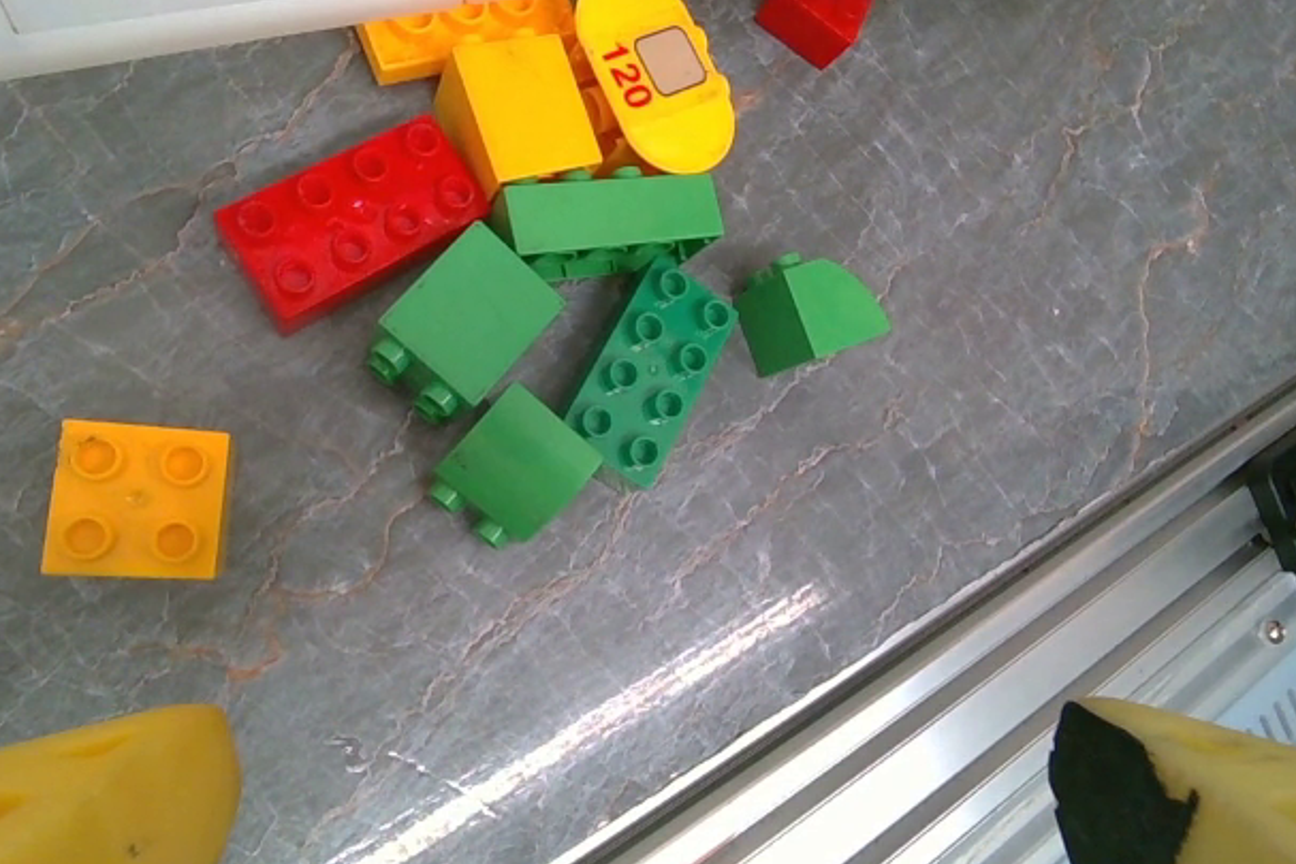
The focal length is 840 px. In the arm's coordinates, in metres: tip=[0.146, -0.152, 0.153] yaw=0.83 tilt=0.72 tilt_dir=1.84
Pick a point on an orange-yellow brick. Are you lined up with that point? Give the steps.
Orange-yellow brick: at (139, 493)
Spot straight below the gripper: (415, 634)
Offset right in the image: about -0.064 m
Offset up in the image: about 0.034 m
Image right, in the arm's axes = (cos(yaw), sin(yaw)) = (cos(0.83), sin(0.83)) = (0.675, 0.738)
Image up, in the arm's axes = (-sin(yaw), cos(yaw)) = (-0.738, 0.675)
Move = offset right * image right + offset up * image up = -0.064 * (0.675, 0.738) + 0.034 * (-0.738, 0.675) = (-0.068, -0.024) m
New position = tip + move = (0.146, -0.152) + (-0.068, -0.024) = (0.078, -0.176) m
Distance to move = sqrt((-0.068)^2 + (-0.024)^2) = 0.072 m
Lined up (within 0.02 m)? 0.072 >= 0.02, so no
